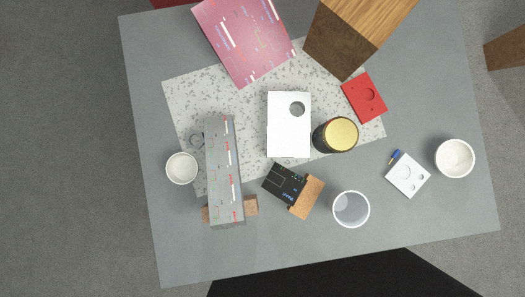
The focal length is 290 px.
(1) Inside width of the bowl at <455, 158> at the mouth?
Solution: roughly 7.4 centimeters
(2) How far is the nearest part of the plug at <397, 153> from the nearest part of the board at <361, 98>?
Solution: roughly 8.4 centimeters
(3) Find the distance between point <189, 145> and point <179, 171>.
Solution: roughly 6.4 centimeters
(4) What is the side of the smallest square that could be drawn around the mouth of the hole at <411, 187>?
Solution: roughly 1.4 centimeters
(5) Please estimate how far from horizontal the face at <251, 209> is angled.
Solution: roughly 0°
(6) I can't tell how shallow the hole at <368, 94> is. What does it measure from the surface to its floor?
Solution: roughly 0.7 centimeters
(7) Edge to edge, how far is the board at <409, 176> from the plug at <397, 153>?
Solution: roughly 0.6 centimeters
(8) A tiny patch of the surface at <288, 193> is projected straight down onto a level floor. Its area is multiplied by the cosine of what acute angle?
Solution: roughly 36°
